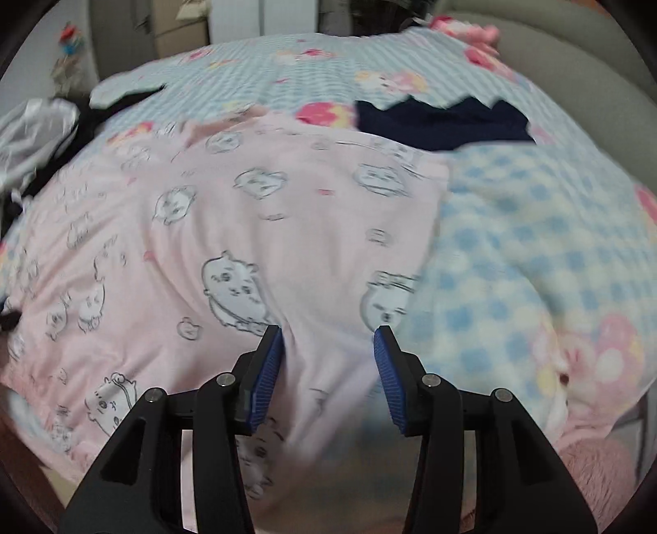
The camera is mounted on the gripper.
What distance is the dark navy garment at pixel (444, 123) from the camera at (inches)? Round it. Use a full sentence. The dark navy garment at pixel (444, 123) has a depth from the camera of 10 in.
When you look at this picture and think about how far things are from the camera, which would you say is nearer, the spot at (467, 186) or the spot at (124, 155)? Use a full sentence. In this photo, of the spot at (467, 186) and the spot at (124, 155), the one closer to the camera is the spot at (467, 186).
Give the depth of the spot at (185, 195) relative to the camera. Measure in inches. Round it. Use a full sentence. As far as I can tell, the spot at (185, 195) is 7 in from the camera.
the spot at (425, 282) further than 3 in from cam yes
